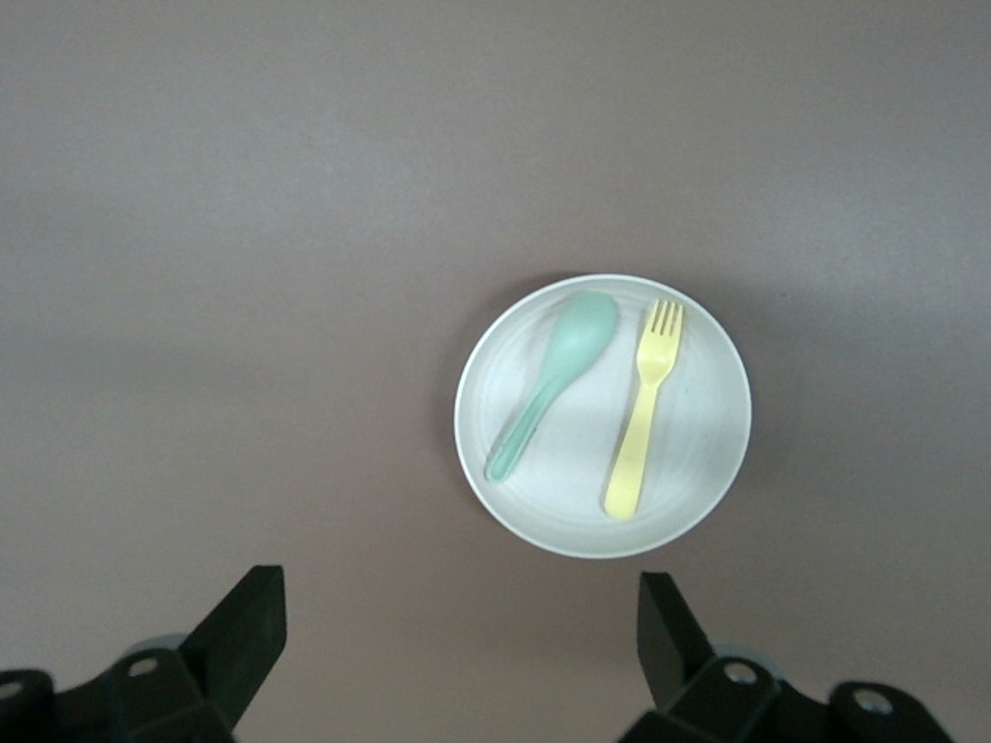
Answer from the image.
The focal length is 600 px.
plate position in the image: (604, 519)
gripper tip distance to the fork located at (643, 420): 27.7 cm.
